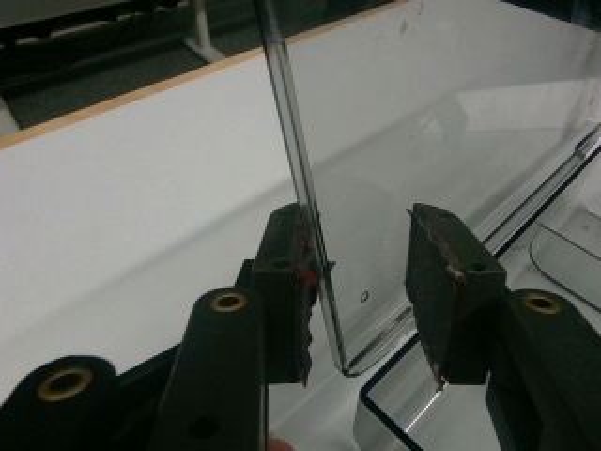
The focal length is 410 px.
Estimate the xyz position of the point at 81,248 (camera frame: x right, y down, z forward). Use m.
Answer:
(-0.106, 0.011, 0.203)

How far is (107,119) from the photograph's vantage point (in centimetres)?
27.9

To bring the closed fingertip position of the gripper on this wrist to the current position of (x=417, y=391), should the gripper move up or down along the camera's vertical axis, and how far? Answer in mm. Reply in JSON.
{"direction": "down", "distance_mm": 56}

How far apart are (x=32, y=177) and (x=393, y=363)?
233 mm

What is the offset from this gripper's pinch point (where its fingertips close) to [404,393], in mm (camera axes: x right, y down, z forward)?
(22, 56, 36)

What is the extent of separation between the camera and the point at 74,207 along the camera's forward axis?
222mm

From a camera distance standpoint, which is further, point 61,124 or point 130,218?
point 61,124

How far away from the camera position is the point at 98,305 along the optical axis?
0.181 meters

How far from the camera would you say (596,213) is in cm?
21.2

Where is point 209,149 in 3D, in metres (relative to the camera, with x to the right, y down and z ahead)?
(-0.057, -0.048, 0.258)

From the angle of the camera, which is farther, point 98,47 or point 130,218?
point 98,47

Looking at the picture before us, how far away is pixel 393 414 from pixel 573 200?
161mm

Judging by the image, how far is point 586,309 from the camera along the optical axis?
0.570ft

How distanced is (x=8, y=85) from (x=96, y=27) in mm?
533

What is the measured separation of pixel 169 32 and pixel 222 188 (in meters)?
1.855

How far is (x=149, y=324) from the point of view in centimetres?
17.4

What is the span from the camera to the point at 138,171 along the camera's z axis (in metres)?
0.242

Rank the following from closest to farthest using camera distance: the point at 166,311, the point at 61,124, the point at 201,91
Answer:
the point at 166,311 → the point at 61,124 → the point at 201,91

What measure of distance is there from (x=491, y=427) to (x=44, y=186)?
9.80 inches

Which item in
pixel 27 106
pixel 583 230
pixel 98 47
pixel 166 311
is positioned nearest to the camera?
pixel 166 311

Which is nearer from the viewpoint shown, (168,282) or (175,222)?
(168,282)

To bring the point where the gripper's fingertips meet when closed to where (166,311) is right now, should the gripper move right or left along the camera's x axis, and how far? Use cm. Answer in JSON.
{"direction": "left", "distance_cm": 7.4}

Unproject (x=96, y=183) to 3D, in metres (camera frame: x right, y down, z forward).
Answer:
(-0.115, -0.024, 0.236)

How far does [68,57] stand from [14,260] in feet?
5.827

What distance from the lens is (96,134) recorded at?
0.268 m

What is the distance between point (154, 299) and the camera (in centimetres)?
18.2

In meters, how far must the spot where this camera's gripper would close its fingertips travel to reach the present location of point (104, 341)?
0.119
